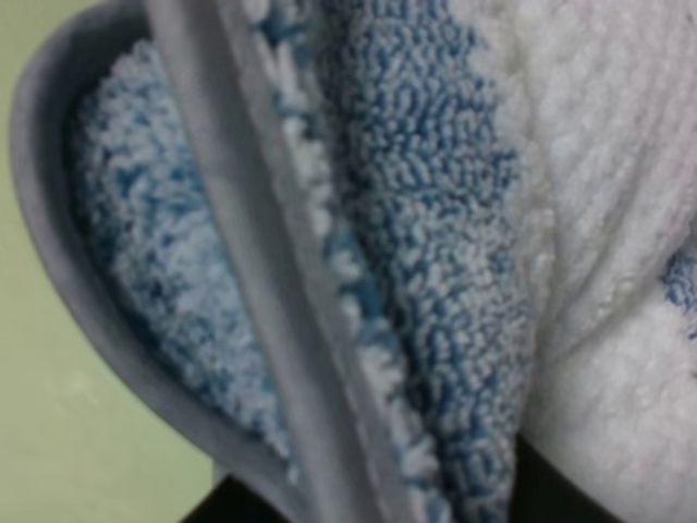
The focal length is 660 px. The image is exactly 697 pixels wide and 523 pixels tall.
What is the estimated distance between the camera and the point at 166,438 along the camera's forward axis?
0.225 meters

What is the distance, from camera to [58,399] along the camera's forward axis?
230 millimetres

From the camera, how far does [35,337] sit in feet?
0.774

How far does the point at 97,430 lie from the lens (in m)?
0.226

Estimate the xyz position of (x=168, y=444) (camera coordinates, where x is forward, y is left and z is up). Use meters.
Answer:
(0.225, 0.060, -0.062)

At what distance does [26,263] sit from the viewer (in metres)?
0.243

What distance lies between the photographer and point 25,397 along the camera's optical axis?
231 millimetres

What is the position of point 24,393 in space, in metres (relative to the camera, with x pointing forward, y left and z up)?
(0.231, 0.112, -0.046)

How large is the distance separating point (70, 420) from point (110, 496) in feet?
0.096

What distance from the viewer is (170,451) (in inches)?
8.81

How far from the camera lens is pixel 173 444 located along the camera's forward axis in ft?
0.737

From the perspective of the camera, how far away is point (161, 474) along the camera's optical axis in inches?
8.73

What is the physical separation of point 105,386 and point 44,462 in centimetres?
3.1

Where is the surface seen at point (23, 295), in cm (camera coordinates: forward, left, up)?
(24.0, 11.6, -1.3)
